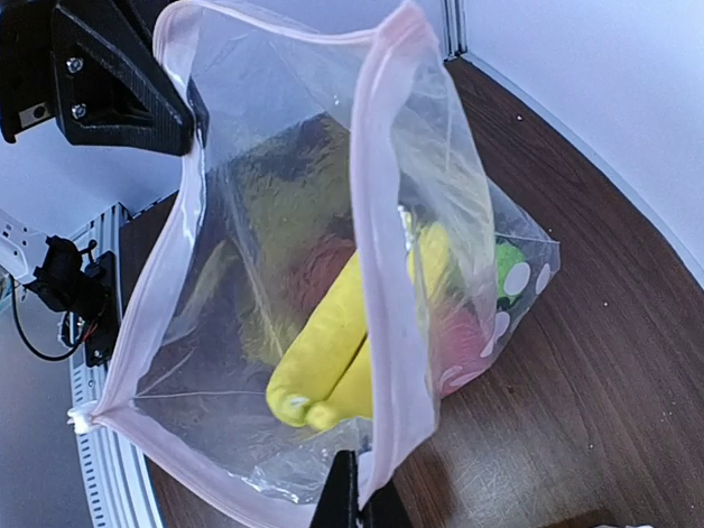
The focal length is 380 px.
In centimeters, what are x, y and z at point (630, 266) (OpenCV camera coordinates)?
(32.6, 0.3, 36.3)

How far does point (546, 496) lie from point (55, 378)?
694mm

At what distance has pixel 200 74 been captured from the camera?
0.354 ft

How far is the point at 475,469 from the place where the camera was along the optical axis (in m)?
0.310

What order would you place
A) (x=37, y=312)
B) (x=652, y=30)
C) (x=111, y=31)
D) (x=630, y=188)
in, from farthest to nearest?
(x=37, y=312), (x=630, y=188), (x=652, y=30), (x=111, y=31)

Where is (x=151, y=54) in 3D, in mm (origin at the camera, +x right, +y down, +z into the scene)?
(-68, -71, 103)

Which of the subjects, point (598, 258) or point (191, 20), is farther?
point (598, 258)

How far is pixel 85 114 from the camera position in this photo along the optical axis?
119 millimetres

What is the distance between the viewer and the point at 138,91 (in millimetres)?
101

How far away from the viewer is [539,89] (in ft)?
1.673

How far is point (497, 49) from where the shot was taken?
1.825 ft

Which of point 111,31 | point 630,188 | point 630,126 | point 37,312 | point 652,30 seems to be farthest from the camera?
point 37,312

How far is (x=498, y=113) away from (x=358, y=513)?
58.0 cm

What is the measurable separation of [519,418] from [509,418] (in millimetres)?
10

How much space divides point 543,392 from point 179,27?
394mm

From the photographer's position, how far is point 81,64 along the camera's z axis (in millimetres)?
103

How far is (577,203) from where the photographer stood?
1.373 ft

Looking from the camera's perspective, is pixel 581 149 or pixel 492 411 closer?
pixel 492 411

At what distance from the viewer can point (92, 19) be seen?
90 millimetres

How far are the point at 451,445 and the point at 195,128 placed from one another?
1.116 feet

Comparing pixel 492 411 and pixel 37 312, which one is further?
pixel 37 312

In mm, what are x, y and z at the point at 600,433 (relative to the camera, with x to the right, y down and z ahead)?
(243, 167, 293)
